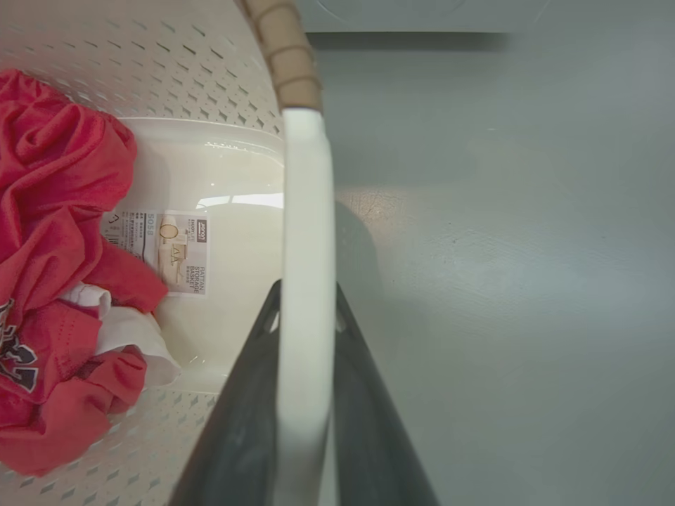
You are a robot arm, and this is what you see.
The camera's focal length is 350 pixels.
Question: How far does the garment at (1, 267) lie from the point of view of this shot?
a) 152 mm
b) 295 mm
c) 79 mm
d) 571 mm
Answer: a

Question: depth from camera for the spot at (543, 355)
a) 103 mm
b) 200 mm
Answer: b

Question: Depth difference? the label at (169, 249) vs. the spot at (49, 59).
a) 43 mm
b) 70 mm
c) 113 mm
Answer: b

Question: I want to know how far the spot at (542, 62) is from the camera.
a) 72 mm
b) 320 mm
c) 119 mm
d) 195 mm
Answer: d

Question: What's the depth of the spot at (441, 79) in this frame?
a) 43 mm
b) 206 mm
c) 94 mm
d) 19 mm
Answer: b

Question: What distance is the spot at (448, 432) from the camera at?
a) 211 mm
b) 770 mm
c) 403 mm
Answer: a

Question: Depth of the spot at (114, 220) from the viewer?
a) 109 mm
b) 232 mm
c) 51 mm
Answer: b

Question: What distance is the spot at (543, 192) from the camera at?
a) 41 mm
b) 197 mm
c) 69 mm
d) 117 mm
Answer: b

